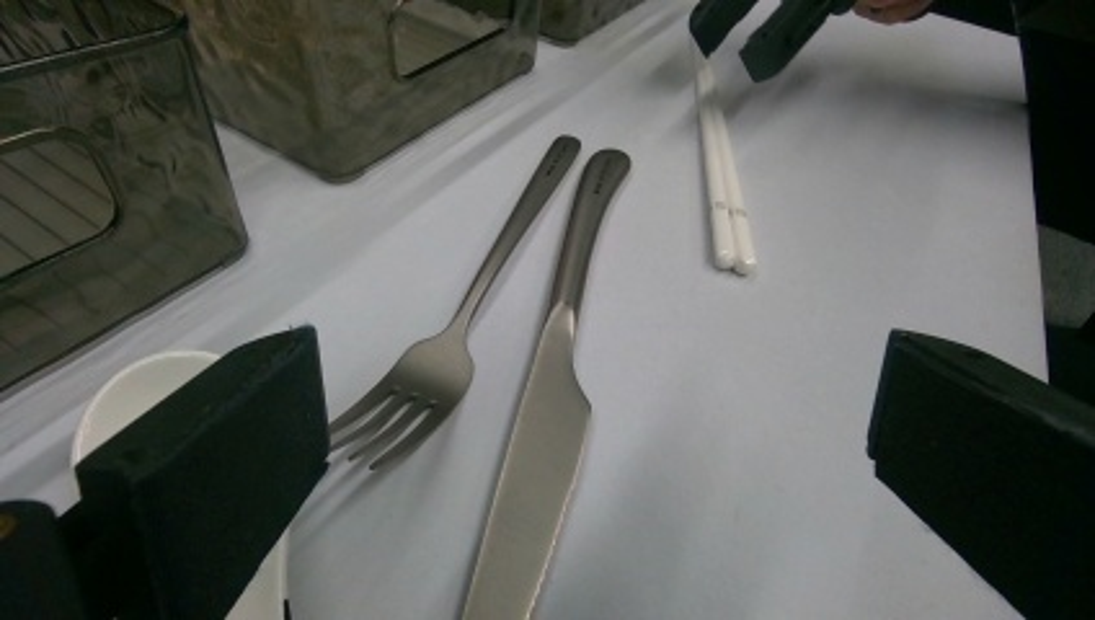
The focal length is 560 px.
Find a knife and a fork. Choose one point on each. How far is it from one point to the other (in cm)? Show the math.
Knife: at (538, 474), depth ≈ 15.4 cm
Fork: at (404, 406), depth ≈ 16.2 cm
Offset in the image plane ≈ 4.3 cm
Depth offset = 16.2 - 15.4 = 0.8 cm
Distance = √(offset in the image plane² + depth offset²) = √(4.3² + 0.8²) = 4.4 cm
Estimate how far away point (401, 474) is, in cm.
15.0
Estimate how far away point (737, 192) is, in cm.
25.4
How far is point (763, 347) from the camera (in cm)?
19.7
